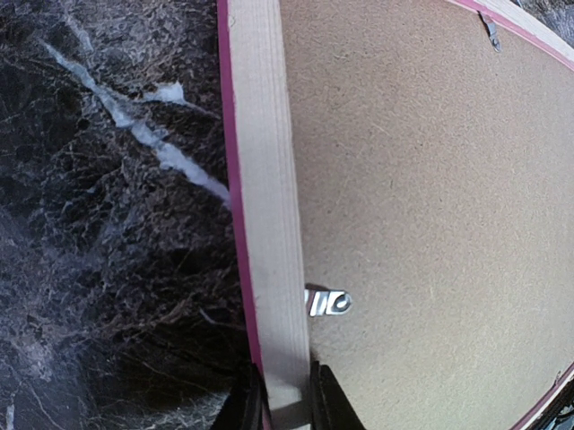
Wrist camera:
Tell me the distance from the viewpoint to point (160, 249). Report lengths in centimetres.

8.6 cm.

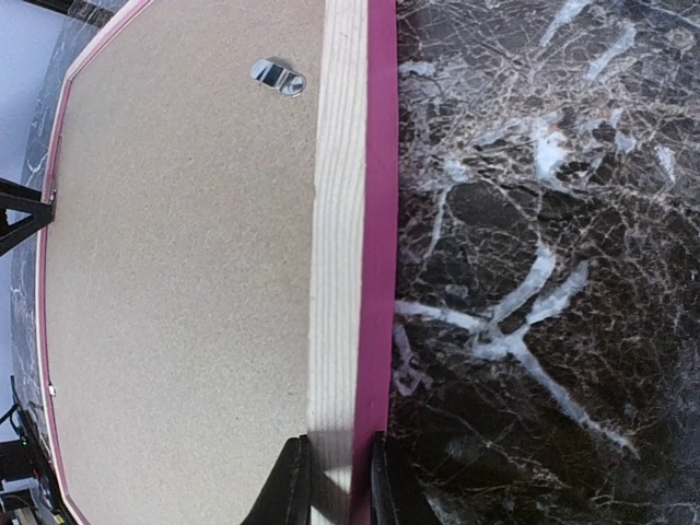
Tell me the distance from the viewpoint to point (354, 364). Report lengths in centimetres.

8.4 cm.

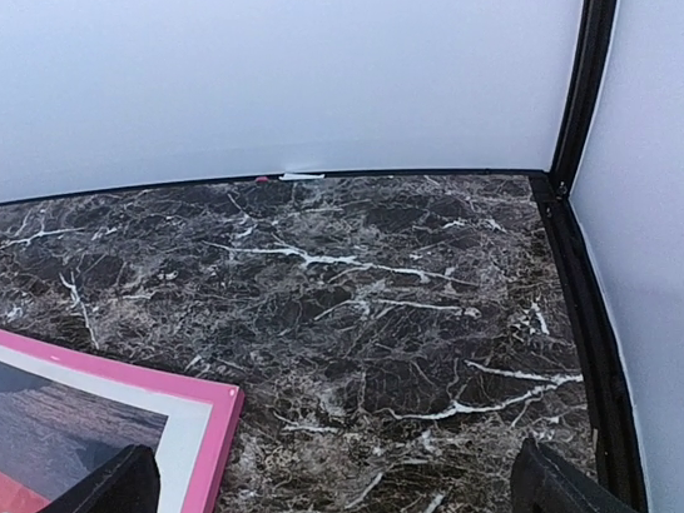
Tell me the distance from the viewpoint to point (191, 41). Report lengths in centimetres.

46.7 cm.

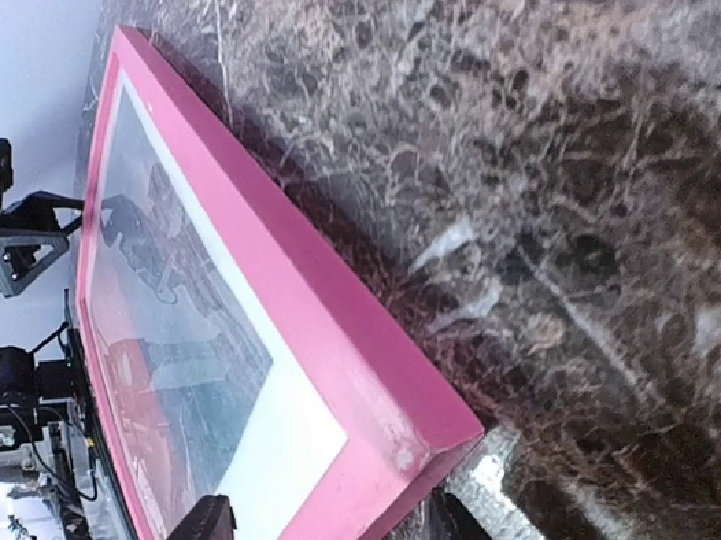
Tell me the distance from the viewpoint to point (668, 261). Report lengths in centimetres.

7.3 cm.

